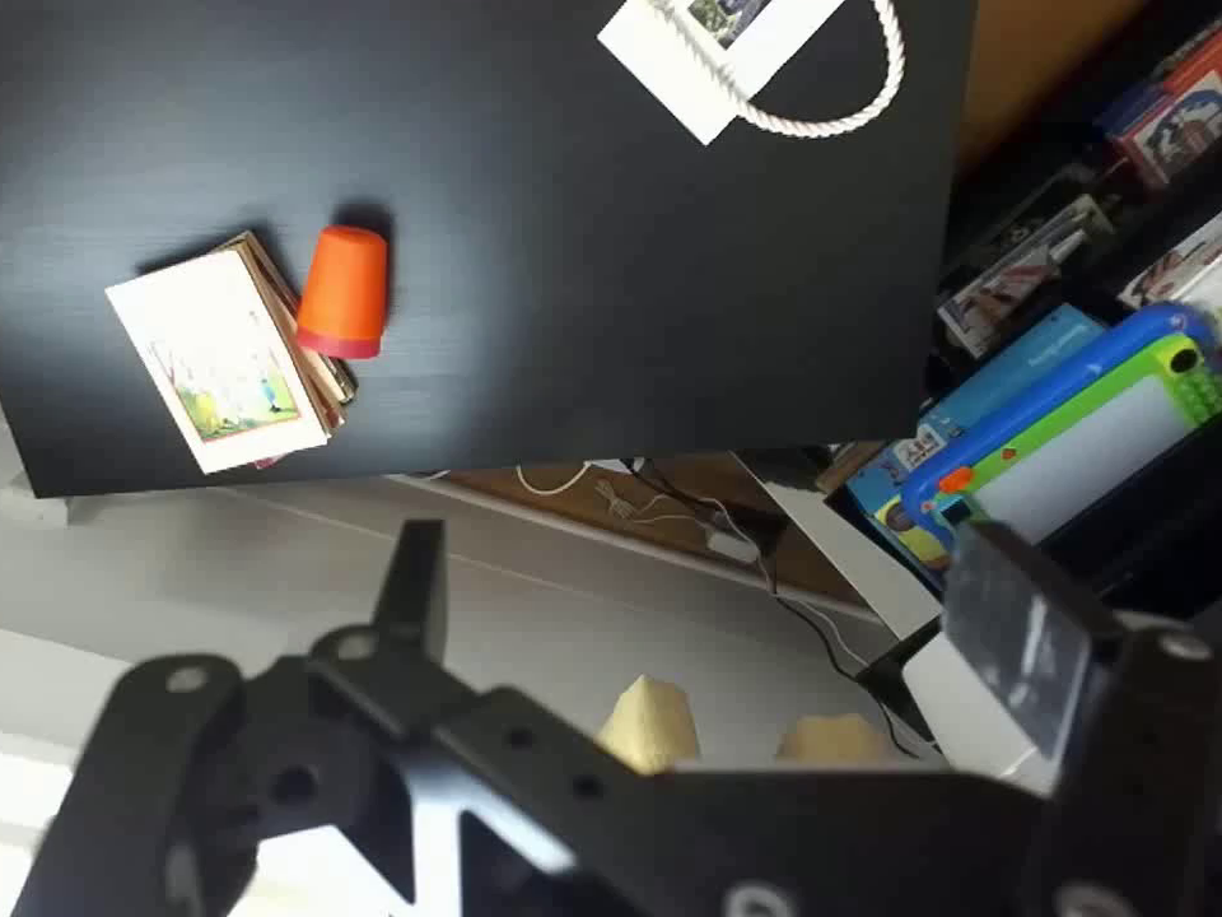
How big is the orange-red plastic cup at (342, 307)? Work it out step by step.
Real size ≈ 11.0 cm
Endpoints: (334, 355), (358, 228)
Size in the image = √((358 - 334)² + (355 - 228)²) = 129 px
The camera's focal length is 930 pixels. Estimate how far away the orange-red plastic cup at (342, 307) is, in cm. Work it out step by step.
Distance from the camera = focal length × real size / size in the image = 930 × 11.0 / 129 = 79.3 cm
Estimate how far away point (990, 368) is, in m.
1.04
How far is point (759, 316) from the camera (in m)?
0.88
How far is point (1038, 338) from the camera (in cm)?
101.5
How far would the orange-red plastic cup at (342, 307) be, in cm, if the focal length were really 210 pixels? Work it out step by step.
Distance from the camera = focal length × real size / size in the image = 210 × 11.0 / 129 = 17.9 cm
